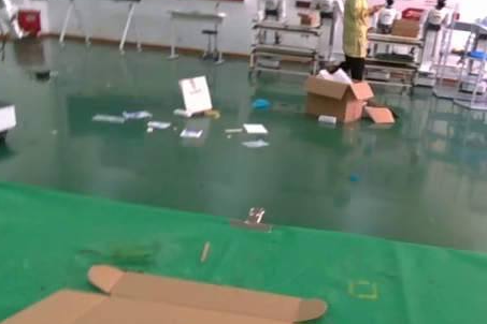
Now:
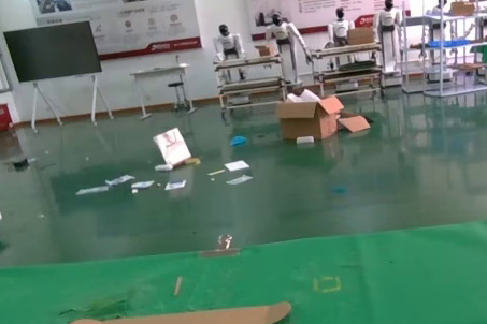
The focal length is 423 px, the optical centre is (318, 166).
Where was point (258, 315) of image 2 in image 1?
[290, 307]
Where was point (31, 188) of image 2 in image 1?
[48, 101]
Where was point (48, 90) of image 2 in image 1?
[83, 8]
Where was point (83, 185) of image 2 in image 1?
[99, 111]
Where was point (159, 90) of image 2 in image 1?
[192, 34]
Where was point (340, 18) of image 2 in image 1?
[388, 5]
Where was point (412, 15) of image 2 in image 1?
[461, 20]
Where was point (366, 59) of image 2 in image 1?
[404, 53]
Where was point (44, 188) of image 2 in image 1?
[60, 105]
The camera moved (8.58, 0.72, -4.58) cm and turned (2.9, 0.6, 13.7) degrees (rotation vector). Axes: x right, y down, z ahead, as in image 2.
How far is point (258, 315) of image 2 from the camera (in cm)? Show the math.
In image 1: (290, 307)
Lens distortion: small
Corrected for the turn = (290, 307) rotated by (-2.9, -0.6, -13.7) degrees = (322, 334)
Parallax in x = 322 - 258 = 64 px
Pixels from centre = 322 - 318 = 4 px
Depth = (focal length * move right - pixels from centre * move ahead) / parallax = (423 * 8.58 - 4 * (-4.58)) / 64 = (3629.34 - (-18.32)) / 64 = 3647.66 / 64 = 57.0 cm
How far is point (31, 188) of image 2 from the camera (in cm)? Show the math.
In image 1: (48, 101)
Lens distortion: small
Corrected for the turn = (48, 101) rotated by (-2.9, -0.6, -13.7) degrees = (37, 189)
Parallax in x = 37 - 31 = 6 px, too small to triangulate
Depth ≈ 404.2 cm
